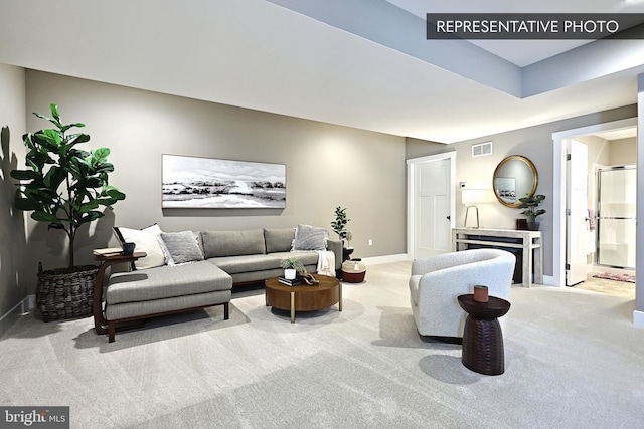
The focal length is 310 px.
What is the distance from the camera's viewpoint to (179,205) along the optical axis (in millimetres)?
4305

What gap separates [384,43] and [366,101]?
1.22m

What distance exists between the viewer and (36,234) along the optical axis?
3.52 metres

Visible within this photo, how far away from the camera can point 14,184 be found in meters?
3.16

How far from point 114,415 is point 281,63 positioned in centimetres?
278

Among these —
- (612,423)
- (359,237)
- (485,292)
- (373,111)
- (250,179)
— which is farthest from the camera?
(359,237)

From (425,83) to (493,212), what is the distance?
3.06m

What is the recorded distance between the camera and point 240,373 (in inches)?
83.4

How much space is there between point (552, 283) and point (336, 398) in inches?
169

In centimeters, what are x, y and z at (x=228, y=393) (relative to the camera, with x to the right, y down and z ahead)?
(-56, 108, 189)

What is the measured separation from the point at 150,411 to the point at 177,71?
2.73m

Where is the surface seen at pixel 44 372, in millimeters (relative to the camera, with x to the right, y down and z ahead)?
(-1878, 1070, 2119)

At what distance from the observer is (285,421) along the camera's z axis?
64.3 inches

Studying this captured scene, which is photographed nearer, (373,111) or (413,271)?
(413,271)

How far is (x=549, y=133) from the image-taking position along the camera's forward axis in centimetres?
462

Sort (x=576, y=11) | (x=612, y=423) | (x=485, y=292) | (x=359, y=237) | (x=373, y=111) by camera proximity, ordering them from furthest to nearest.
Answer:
(x=359, y=237) > (x=373, y=111) > (x=576, y=11) > (x=485, y=292) > (x=612, y=423)

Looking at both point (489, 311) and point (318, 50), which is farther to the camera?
point (318, 50)

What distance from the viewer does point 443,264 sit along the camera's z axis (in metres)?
3.21

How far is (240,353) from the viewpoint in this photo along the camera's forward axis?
241cm

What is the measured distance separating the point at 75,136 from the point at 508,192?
5.84 m

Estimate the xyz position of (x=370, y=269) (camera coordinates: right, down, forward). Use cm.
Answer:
(88, 100, 565)

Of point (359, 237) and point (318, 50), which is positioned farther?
point (359, 237)

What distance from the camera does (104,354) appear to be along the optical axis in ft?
7.84
